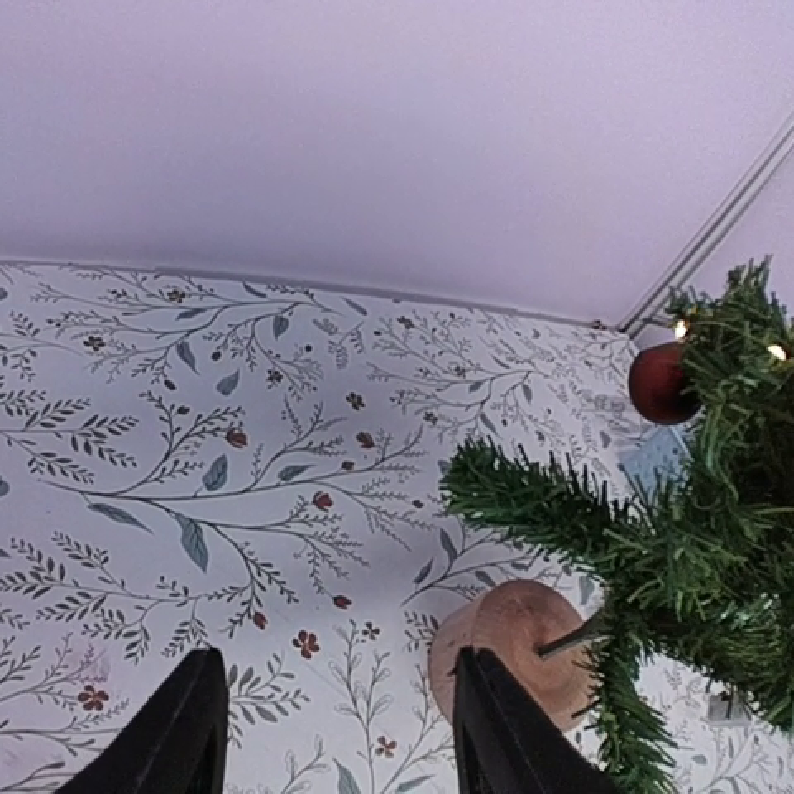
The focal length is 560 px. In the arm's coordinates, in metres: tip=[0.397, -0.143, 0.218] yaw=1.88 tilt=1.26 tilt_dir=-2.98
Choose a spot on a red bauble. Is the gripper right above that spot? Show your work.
Red bauble: pixel (662, 382)
Where the gripper would land: (163, 766)
Error right in the picture: about 0.197 m
Error up in the picture: about 0.167 m
Picture right, in the arm's axes = (cos(yaw), sin(yaw)) = (cos(1.88), sin(1.88)) = (-0.304, 0.953)
Picture up, in the arm's axes = (-sin(yaw), cos(yaw)) = (-0.953, -0.304)
Move = error right * picture right + error up * picture up = 0.197 * (-0.304, 0.953) + 0.167 * (-0.953, -0.304) = (-0.219, 0.137) m
Target = tip + move = (0.397, -0.143) + (-0.219, 0.137) = (0.178, -0.006) m
Distance to move = sqrt((-0.219)^2 + 0.137^2) = 0.258 m
Lined up (within 0.02 m)? 0.258 >= 0.02, so no
